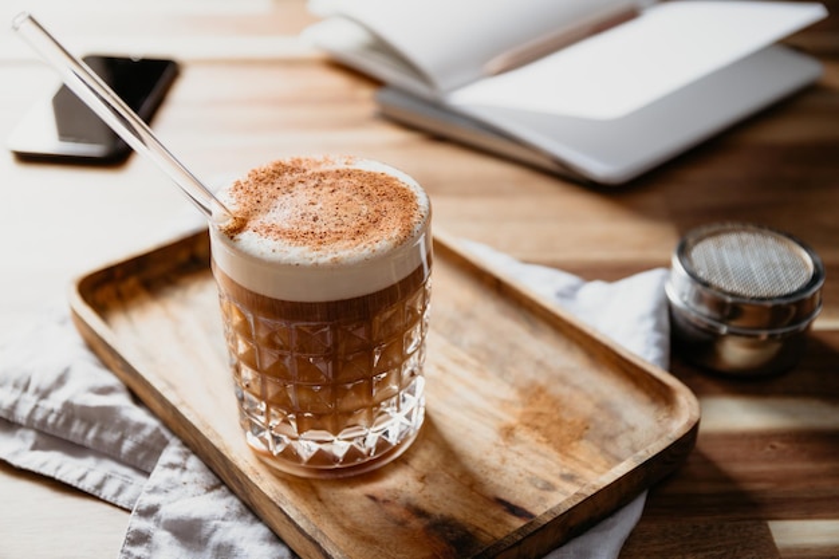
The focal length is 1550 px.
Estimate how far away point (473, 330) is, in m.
0.724
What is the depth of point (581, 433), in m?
0.658
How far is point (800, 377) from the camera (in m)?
0.699
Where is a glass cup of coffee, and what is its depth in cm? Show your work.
Pixel: (326, 310)
Endpoints: (320, 157), (331, 476)
Apparent span = √((331 - 320)² + (476 - 157)²) = 319 px
True span ≈ 12.6 cm
Depth = focal length · true span / apparent span = 1550 · 12.6 / 319 = 61.2 cm
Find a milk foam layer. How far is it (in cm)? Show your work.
Pixel: (323, 228)
Endpoints: (211, 236), (428, 220)
Apparent span = √((428 - 211)² + (236 - 220)²) = 218 px
True span ≈ 8.4 cm
Depth = focal length · true span / apparent span = 1550 · 8.4 / 218 = 59.7 cm
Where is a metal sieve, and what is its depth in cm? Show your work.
Pixel: (743, 296)
Endpoints: (670, 303), (819, 290)
Apparent span = √((819 - 670)² + (303 - 290)²) = 150 px
True span ≈ 6.6 cm
Depth = focal length · true span / apparent span = 1550 · 6.6 / 150 = 68.2 cm
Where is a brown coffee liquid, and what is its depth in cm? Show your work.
Pixel: (327, 373)
Endpoints: (233, 376), (421, 370)
Apparent span = √((421 - 233)² + (376 - 370)²) = 188 px
True span ≈ 7.6 cm
Depth = focal length · true span / apparent span = 1550 · 7.6 / 188 = 62.7 cm
